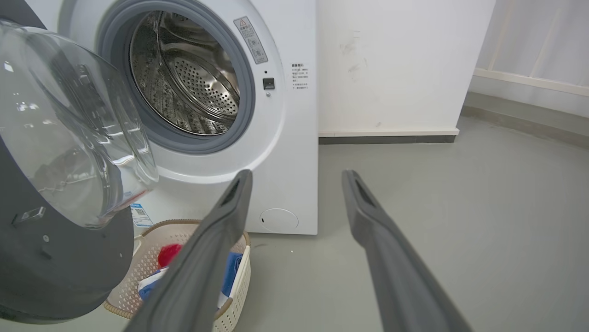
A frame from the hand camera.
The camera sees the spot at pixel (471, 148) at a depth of 104.0 cm.
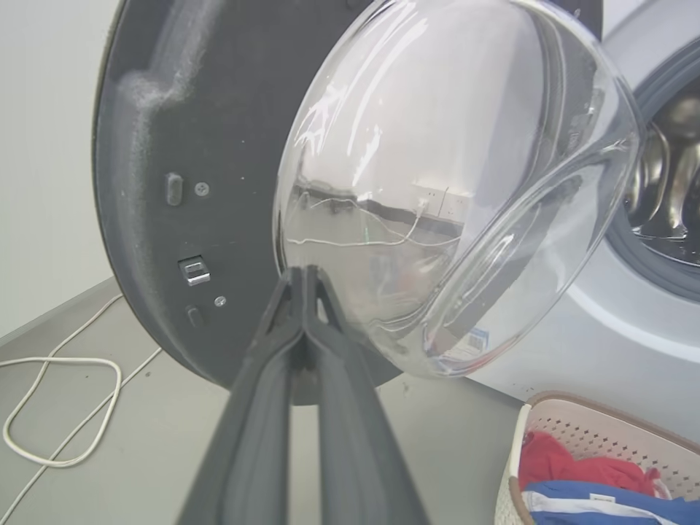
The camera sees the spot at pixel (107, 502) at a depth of 52.1 cm.
